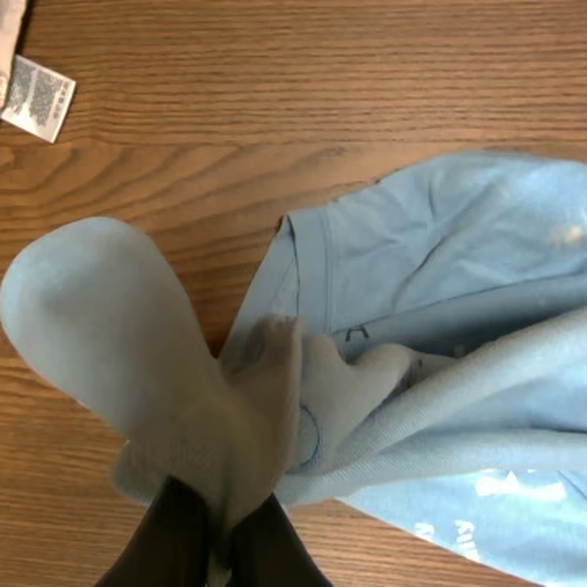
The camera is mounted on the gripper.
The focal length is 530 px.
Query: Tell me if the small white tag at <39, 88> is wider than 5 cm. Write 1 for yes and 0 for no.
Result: 0
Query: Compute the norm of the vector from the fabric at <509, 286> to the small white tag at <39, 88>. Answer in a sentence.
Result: A string stretched from the fabric at <509, 286> to the small white tag at <39, 88> would measure 27.5 cm.
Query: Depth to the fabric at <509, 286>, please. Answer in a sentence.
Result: From where the picture was taken, the fabric at <509, 286> is about 27.1 cm away.
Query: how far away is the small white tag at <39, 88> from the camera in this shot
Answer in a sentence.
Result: The small white tag at <39, 88> sits 29.6 cm from the camera.
